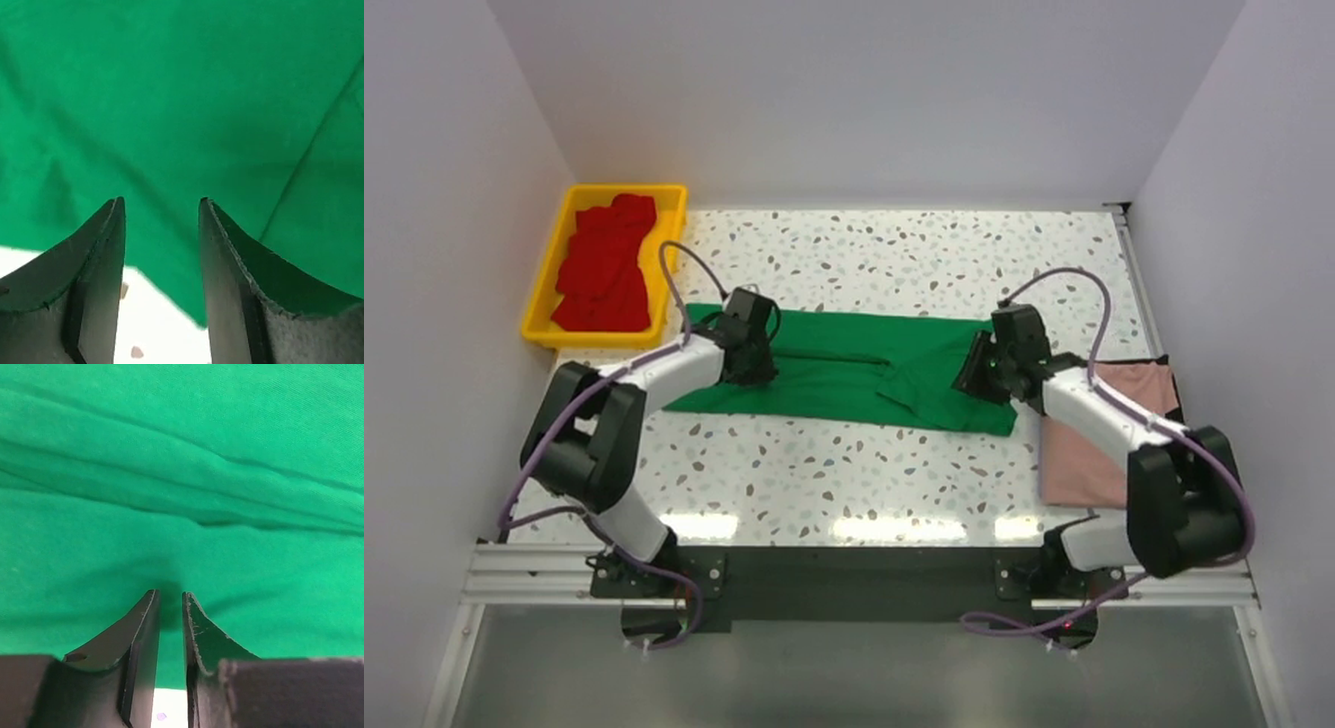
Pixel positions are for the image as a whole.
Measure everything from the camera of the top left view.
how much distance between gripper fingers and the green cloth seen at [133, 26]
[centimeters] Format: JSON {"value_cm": 7.6}
